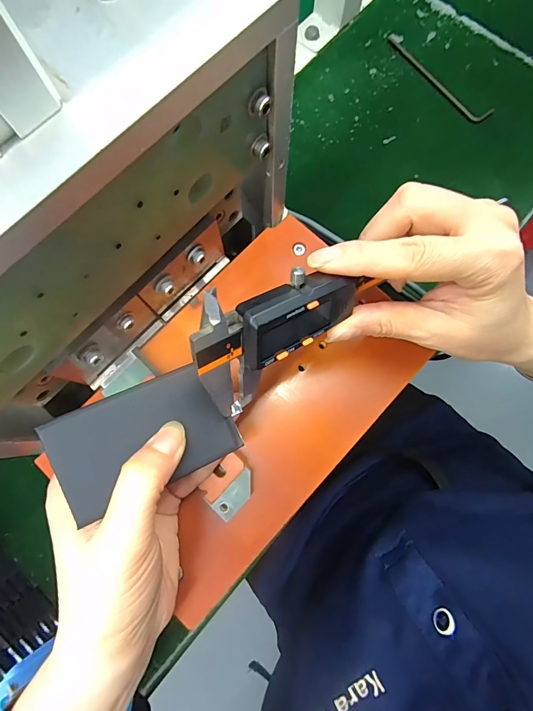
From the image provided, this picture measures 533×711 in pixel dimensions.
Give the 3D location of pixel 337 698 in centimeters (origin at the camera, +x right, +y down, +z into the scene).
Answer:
(3.7, 17.9, 18.8)

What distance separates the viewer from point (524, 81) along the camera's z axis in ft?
1.311

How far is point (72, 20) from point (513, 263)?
0.187 metres

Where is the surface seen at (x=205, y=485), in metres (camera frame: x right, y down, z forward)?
(-0.035, 0.074, 0.206)

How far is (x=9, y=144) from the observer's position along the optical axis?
0.358 feet

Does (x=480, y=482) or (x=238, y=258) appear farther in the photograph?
(x=480, y=482)

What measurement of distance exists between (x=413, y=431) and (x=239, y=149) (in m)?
0.422

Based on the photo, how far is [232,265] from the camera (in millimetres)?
246

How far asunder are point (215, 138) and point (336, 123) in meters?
0.313

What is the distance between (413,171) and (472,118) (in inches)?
3.50

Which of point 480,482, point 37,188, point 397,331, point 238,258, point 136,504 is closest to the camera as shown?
point 37,188

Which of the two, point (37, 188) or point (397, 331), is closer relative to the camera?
point (37, 188)

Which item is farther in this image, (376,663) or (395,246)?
(376,663)

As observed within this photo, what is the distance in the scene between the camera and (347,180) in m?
0.389

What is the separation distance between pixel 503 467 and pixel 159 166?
45.4 cm

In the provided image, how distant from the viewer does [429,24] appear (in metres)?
0.424

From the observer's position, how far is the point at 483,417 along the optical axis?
0.476m

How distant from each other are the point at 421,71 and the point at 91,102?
44.6cm

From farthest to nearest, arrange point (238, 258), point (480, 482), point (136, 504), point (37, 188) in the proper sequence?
point (480, 482) > point (238, 258) > point (136, 504) > point (37, 188)

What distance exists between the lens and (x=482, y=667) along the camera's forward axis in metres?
0.169

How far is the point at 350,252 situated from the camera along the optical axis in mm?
154

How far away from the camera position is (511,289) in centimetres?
16.3

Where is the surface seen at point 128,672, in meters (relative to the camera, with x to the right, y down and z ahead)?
(-0.061, 0.142, 0.161)
